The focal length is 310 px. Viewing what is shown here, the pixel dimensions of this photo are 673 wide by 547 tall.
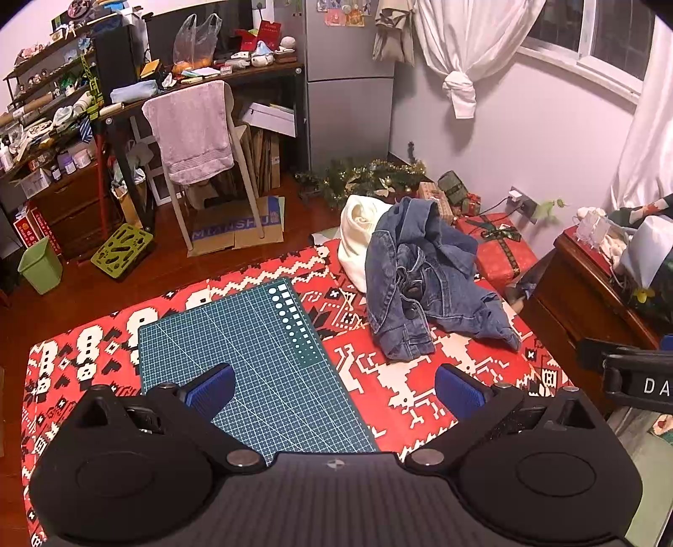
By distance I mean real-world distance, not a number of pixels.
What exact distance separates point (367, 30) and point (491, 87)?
679 mm

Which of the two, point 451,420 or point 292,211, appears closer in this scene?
point 451,420

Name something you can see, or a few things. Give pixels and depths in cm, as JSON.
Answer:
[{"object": "pink towel", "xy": [192, 126], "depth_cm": 92.3}, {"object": "white garment", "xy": [358, 240], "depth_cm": 53.8}, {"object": "green cutting mat", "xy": [253, 357], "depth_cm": 46.9}, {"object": "blue denim jacket", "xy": [425, 286], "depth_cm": 46.0}, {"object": "cluttered desk", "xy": [260, 71], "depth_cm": 119.3}]

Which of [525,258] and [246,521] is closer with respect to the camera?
[246,521]

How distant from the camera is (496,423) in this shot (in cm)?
7.0

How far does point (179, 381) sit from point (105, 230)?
1.471 m

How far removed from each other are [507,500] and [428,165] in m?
1.844

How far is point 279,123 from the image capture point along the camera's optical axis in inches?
56.60

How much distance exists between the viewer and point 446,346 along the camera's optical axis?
18.85 inches

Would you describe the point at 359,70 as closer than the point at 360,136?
Yes

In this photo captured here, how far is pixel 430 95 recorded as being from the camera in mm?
1361

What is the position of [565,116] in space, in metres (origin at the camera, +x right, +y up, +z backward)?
(0.841, 0.657, -0.785)

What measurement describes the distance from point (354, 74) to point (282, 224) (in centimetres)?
88.6

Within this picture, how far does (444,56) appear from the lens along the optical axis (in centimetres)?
104.4

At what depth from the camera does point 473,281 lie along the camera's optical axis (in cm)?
56.7

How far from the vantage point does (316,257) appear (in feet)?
2.032

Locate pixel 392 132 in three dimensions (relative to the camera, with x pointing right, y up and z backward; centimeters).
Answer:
(35.2, 102.6, -178.5)

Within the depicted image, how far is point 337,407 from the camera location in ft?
1.364
